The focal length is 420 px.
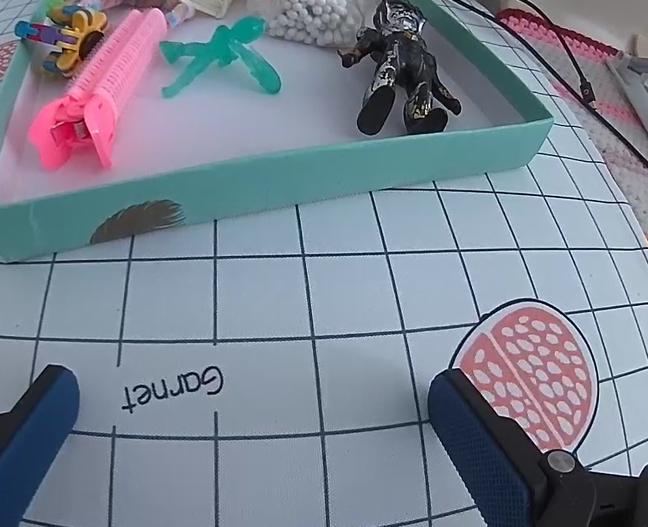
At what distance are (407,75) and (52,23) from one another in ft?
0.606

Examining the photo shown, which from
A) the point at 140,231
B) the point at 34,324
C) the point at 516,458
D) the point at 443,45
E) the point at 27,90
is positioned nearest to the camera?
the point at 516,458

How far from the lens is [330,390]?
11.6 cm

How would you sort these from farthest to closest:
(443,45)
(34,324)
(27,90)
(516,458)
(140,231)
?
(443,45) > (27,90) > (140,231) > (34,324) > (516,458)

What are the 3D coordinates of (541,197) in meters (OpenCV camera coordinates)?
(0.100, -0.028, 0.171)

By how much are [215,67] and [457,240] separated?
0.456 ft

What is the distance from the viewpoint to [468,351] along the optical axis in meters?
0.128

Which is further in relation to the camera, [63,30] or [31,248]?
[63,30]

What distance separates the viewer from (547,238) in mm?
159

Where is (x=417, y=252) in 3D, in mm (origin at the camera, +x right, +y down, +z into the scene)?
(33, -3, 145)

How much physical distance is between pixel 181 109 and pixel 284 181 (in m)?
0.071

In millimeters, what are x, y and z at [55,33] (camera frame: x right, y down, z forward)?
(-126, -113, 151)

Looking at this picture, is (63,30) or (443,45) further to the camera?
(443,45)

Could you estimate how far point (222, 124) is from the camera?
0.166 metres

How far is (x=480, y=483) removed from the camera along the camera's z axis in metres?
0.082

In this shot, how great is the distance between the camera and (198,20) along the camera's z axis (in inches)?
8.35

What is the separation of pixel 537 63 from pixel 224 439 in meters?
0.302

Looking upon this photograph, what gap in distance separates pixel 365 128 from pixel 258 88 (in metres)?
0.055

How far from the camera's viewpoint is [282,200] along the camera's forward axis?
0.468 ft

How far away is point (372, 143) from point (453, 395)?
0.082m

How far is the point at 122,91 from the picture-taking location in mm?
154

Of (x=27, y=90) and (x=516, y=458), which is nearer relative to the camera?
(x=516, y=458)

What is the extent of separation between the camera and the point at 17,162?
137 millimetres
